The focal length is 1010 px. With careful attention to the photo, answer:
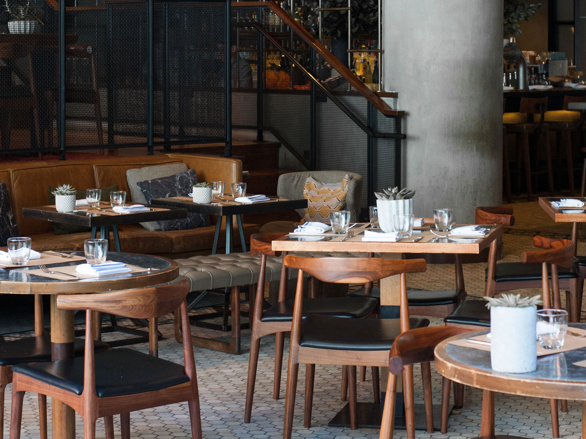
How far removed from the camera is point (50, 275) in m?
3.50

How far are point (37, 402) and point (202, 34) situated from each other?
169 inches

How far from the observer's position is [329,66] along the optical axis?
30.1ft

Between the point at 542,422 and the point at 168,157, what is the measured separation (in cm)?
435

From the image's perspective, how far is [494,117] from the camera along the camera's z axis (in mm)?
8514

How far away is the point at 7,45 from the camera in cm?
715

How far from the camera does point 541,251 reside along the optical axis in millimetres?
4077

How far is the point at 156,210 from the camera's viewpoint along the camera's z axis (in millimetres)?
5883

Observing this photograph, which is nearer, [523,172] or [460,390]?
[460,390]

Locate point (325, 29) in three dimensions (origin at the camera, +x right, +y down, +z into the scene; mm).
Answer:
(350, -2069, 10936)

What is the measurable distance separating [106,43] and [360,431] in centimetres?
451

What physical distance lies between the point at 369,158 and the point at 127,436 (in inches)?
223

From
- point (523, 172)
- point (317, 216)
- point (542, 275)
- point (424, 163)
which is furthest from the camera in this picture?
point (523, 172)

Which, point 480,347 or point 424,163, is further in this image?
point 424,163

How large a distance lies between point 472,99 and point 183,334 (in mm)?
5619

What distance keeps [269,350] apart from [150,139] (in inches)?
116

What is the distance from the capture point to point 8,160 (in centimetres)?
824

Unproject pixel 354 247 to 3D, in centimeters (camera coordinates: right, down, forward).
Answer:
(25, 11, 409)

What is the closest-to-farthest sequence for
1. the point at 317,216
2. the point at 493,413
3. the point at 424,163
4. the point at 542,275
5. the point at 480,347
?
the point at 480,347 → the point at 493,413 → the point at 542,275 → the point at 317,216 → the point at 424,163

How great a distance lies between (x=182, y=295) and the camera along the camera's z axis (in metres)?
3.20

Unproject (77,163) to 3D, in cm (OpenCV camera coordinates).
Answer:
(-152, -40, 713)

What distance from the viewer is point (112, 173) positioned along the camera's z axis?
7.30m

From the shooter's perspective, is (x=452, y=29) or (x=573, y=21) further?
(x=573, y=21)
